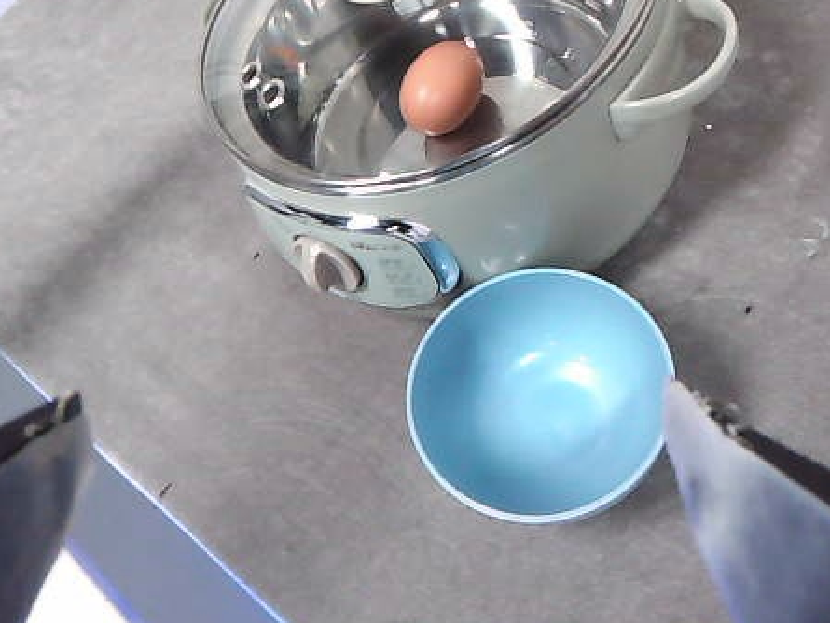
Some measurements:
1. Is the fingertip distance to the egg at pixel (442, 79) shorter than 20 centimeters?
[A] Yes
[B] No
B
